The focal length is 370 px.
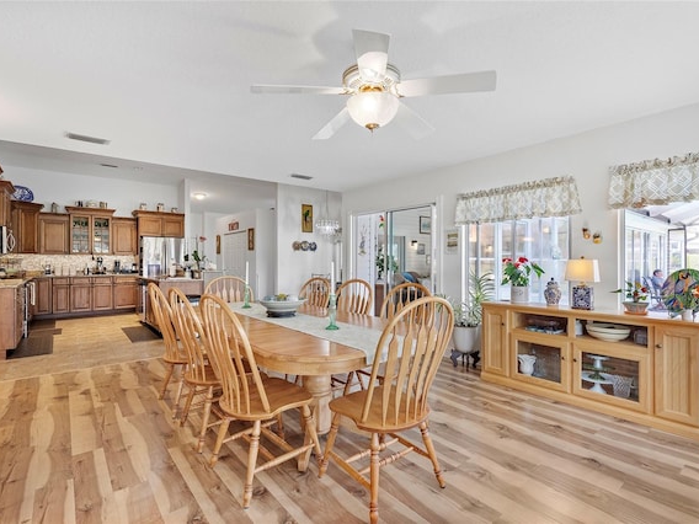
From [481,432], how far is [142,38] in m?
3.19

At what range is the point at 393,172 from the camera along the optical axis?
5.14m

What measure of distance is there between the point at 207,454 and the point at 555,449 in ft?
7.04

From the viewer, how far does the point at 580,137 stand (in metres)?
3.46

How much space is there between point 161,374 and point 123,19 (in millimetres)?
3103

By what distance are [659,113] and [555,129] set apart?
2.45ft

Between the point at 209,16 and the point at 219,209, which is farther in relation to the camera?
the point at 219,209

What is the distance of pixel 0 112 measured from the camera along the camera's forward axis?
10.3 ft

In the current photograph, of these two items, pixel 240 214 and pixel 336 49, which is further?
pixel 240 214

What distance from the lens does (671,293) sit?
269 centimetres

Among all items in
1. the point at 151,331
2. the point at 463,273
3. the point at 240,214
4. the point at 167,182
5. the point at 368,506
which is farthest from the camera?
the point at 240,214

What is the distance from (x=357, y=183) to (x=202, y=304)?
4288 millimetres

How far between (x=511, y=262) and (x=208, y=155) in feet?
11.7

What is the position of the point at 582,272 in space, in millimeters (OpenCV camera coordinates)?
(1937, 86, 3048)

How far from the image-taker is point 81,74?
2498 mm

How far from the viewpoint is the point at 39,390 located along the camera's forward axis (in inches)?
132

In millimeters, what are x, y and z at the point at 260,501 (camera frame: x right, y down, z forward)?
(-433, 1167, 1831)

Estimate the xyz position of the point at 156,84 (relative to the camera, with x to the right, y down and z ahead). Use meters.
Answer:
(-1.33, -1.23, 2.62)

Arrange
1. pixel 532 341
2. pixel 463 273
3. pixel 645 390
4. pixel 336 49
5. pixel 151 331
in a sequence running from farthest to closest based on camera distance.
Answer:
pixel 151 331 > pixel 463 273 > pixel 532 341 > pixel 645 390 > pixel 336 49

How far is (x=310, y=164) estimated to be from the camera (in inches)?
188

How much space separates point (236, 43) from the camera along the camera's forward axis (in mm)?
2127

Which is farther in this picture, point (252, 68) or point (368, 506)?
point (252, 68)

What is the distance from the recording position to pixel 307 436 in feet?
7.01
